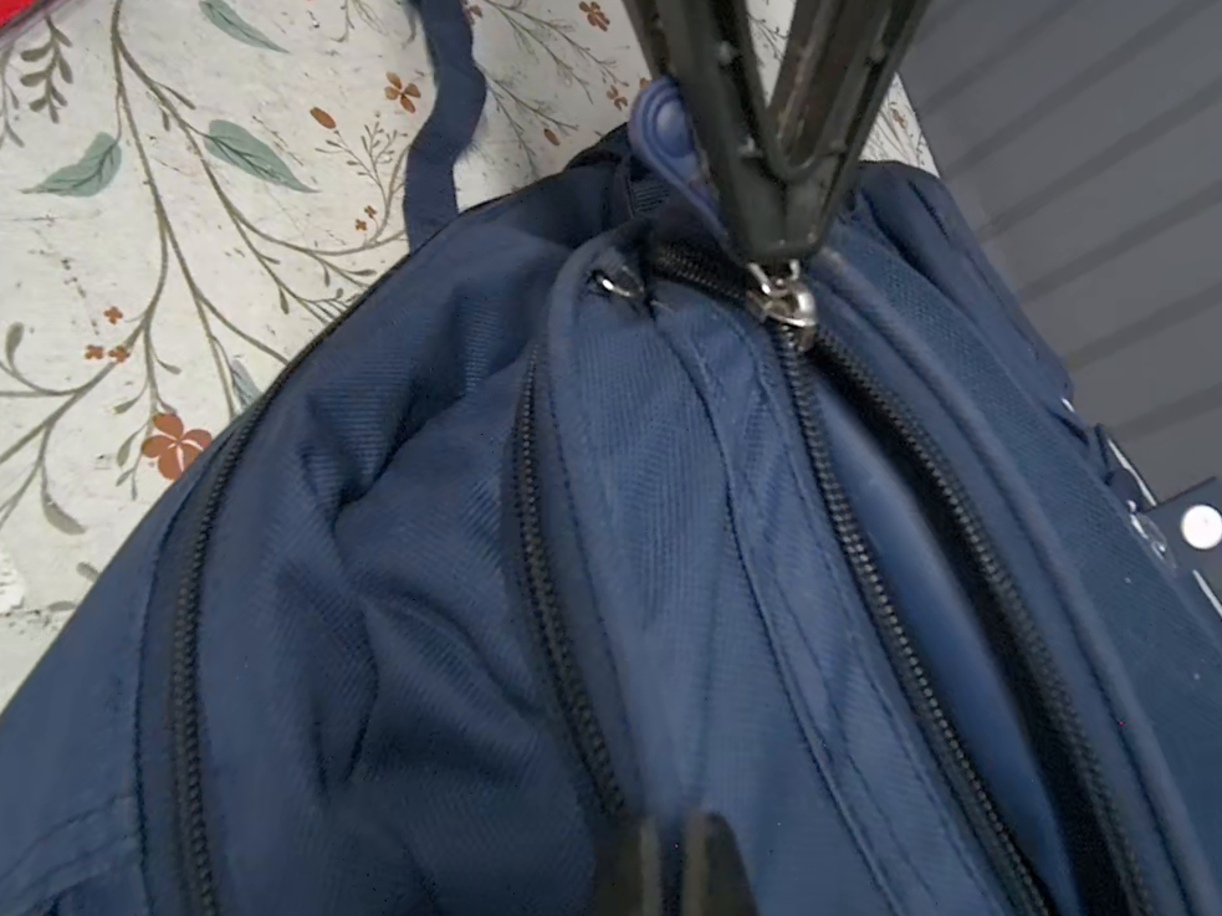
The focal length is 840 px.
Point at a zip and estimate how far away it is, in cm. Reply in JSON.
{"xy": [806, 342], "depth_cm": 13.9}
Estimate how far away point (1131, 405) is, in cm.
57.1
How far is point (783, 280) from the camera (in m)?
0.139
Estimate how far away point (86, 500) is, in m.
0.184
